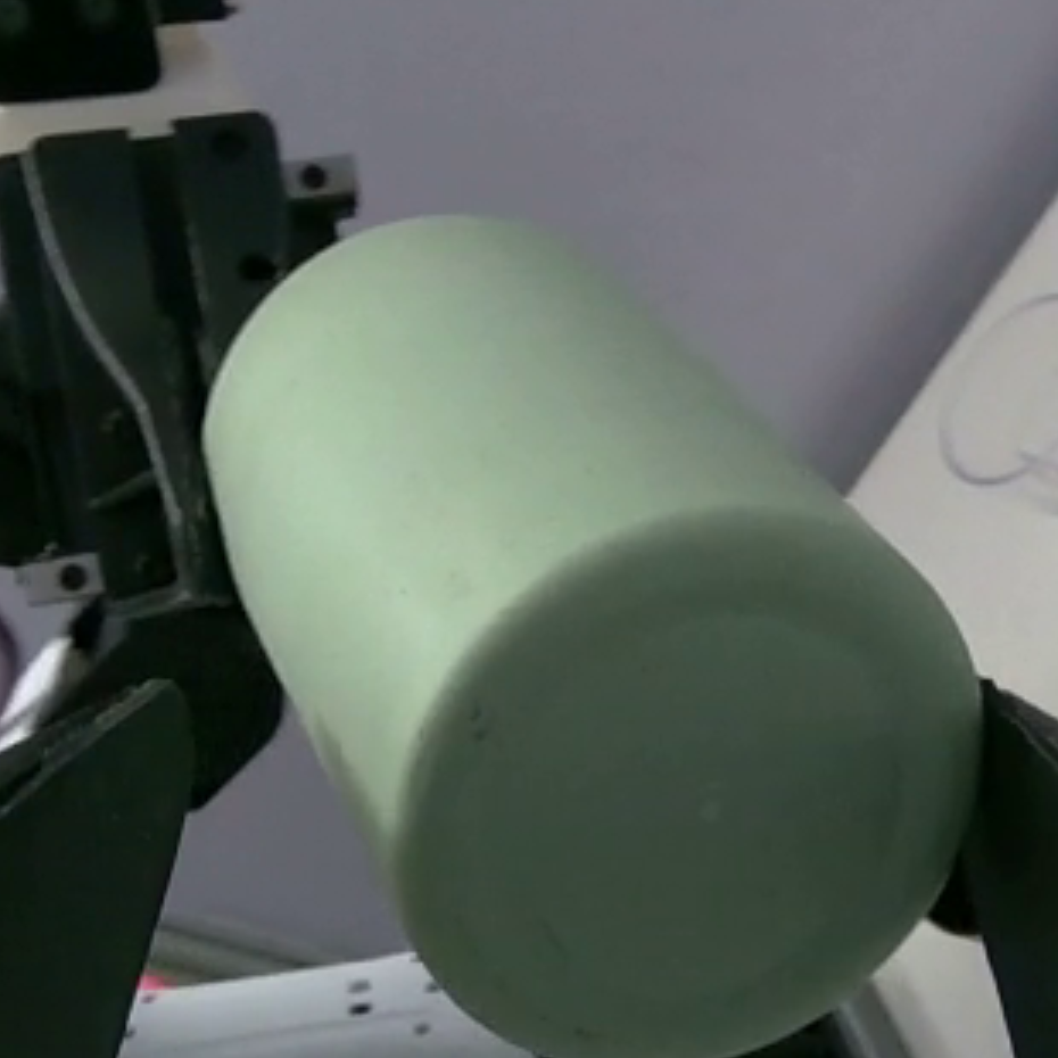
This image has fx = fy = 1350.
Operator: Am I right that the green tumbler is wider than 4cm?
[A] Yes [B] No
Robot: A
Operator: distance camera the green tumbler
[A] 12.0cm [B] 2.7cm [C] 5.6cm [D] 1.2cm
Robot: A
